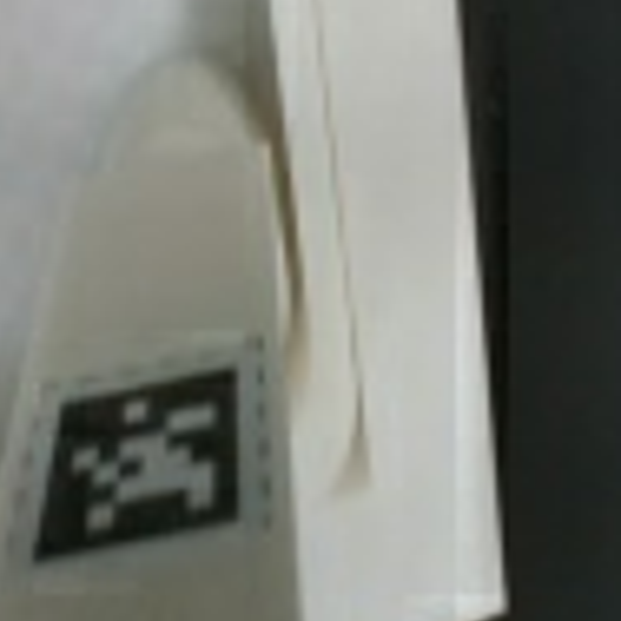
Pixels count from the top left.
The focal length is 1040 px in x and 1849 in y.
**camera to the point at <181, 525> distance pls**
I'd say 10.2 centimetres.

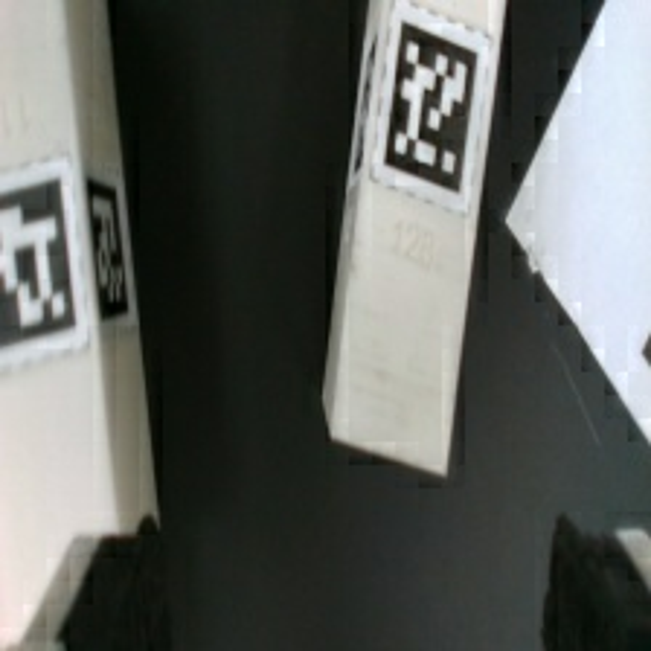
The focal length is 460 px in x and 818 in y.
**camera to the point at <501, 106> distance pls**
I'd say 14.7 centimetres.

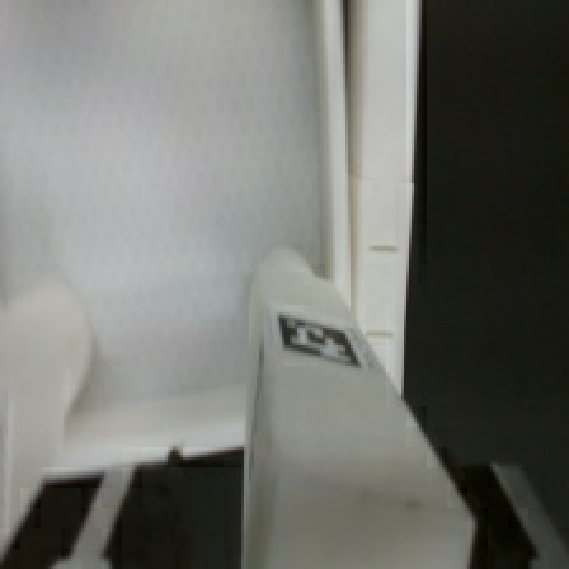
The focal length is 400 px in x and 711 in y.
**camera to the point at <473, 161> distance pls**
I'd say 19.3 centimetres.

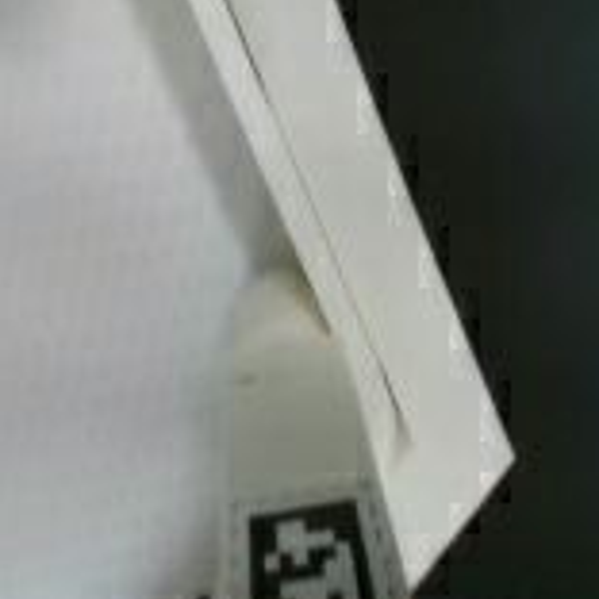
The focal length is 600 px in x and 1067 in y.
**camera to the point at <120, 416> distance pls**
I'd say 18.7 centimetres.

